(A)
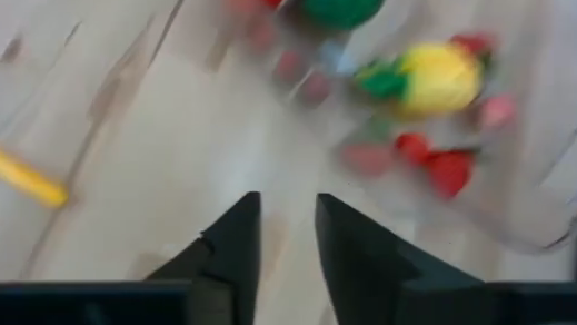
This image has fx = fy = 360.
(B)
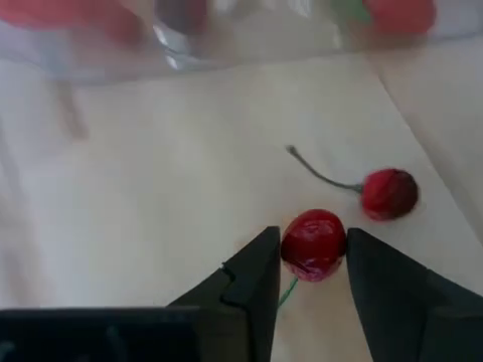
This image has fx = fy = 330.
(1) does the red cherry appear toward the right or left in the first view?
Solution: Right
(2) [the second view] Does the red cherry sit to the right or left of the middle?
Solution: Right
